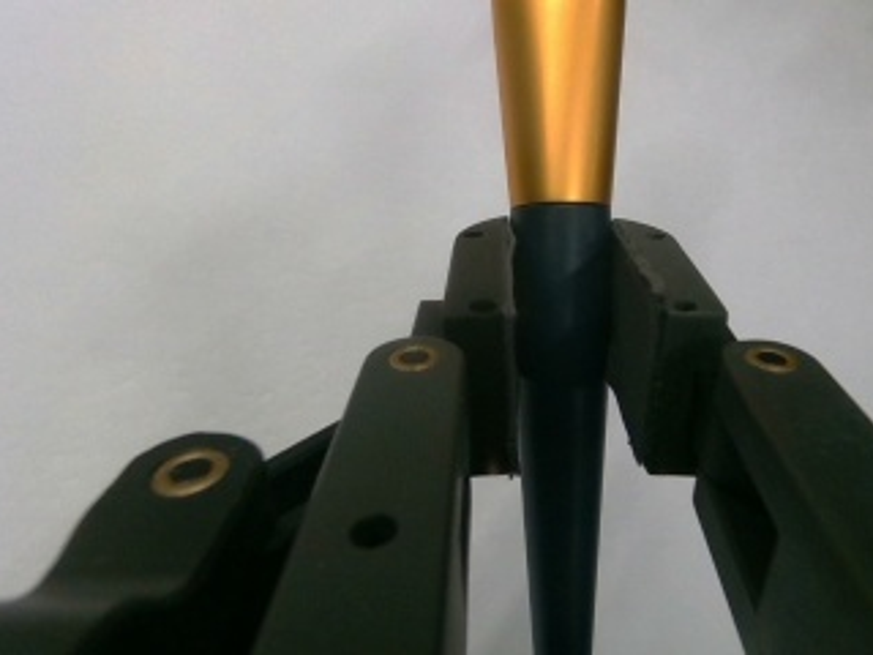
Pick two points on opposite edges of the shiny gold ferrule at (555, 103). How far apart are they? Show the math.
Real size ≈ 1.7 cm
Opposite edges: (503, 103), (617, 103)
Size in the image = 617 - 503 = 114 px
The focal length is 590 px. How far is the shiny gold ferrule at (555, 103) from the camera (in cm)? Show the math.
Depth = focal length · real size / size in the image = 590 · 1.7 / 114 = 8.8 cm
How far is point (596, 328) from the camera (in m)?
0.093
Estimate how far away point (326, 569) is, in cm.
4.6
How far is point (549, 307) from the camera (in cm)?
9.1
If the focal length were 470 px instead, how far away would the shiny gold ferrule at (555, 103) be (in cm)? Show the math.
Depth = focal length · real size / size in the image = 470 · 1.7 / 114 = 7.0 cm
